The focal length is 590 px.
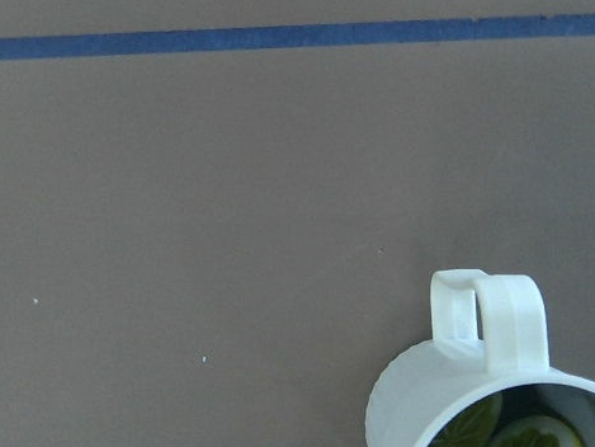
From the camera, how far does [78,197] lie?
0.858 ft

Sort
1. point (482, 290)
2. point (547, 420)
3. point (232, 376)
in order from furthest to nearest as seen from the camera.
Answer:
point (232, 376) > point (547, 420) > point (482, 290)

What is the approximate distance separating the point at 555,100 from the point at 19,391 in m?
0.268

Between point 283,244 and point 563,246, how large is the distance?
0.404ft

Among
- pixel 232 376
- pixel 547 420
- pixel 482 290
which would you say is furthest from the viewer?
pixel 232 376

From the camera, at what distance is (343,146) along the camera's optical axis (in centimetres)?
26.2

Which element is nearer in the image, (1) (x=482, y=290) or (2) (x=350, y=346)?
(1) (x=482, y=290)

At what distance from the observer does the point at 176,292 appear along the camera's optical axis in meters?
0.259

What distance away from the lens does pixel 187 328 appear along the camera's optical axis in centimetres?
25.8

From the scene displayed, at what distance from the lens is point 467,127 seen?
263 mm

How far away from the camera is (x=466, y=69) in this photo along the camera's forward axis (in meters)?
0.264

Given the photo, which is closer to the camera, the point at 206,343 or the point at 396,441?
the point at 396,441

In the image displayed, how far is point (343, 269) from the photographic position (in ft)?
0.850

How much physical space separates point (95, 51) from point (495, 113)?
17.9cm

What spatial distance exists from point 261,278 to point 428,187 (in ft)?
0.274

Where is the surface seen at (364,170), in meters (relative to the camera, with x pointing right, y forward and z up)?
(0.030, 0.262, 0.023)

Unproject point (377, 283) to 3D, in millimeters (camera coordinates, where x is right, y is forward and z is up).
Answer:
(35, 259, -27)

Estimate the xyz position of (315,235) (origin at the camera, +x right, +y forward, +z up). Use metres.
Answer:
(0.008, 0.260, -0.005)

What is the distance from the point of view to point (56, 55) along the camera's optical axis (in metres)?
0.265

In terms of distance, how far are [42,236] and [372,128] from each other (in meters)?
0.153

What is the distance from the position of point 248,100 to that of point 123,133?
57mm

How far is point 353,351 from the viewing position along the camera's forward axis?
257mm

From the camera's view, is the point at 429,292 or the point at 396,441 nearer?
the point at 396,441
